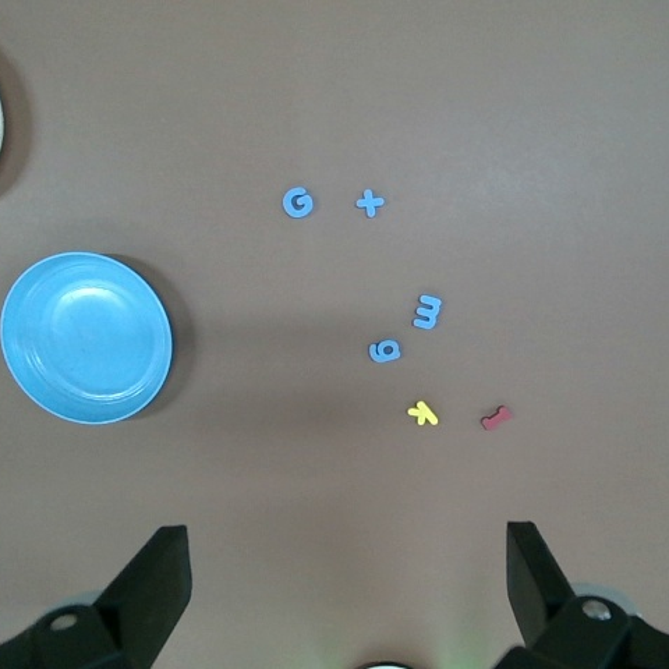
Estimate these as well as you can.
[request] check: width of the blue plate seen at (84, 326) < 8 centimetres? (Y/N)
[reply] N.
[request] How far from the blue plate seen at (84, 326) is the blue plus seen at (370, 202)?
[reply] Around 35.9 centimetres.
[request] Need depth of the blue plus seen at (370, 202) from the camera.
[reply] Around 59.2 centimetres.
